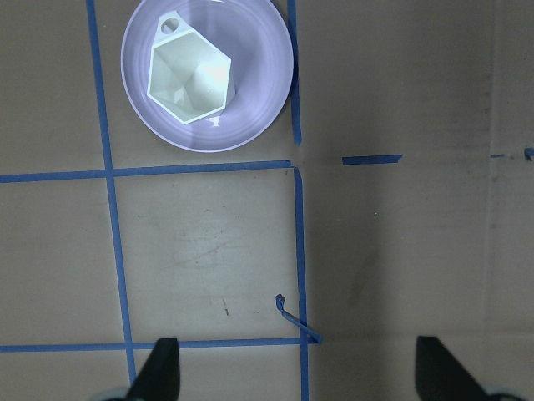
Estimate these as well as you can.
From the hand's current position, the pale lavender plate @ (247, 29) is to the left.
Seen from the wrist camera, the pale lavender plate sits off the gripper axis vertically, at 22.9 centimeters up.
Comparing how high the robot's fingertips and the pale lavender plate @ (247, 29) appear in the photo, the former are lower.
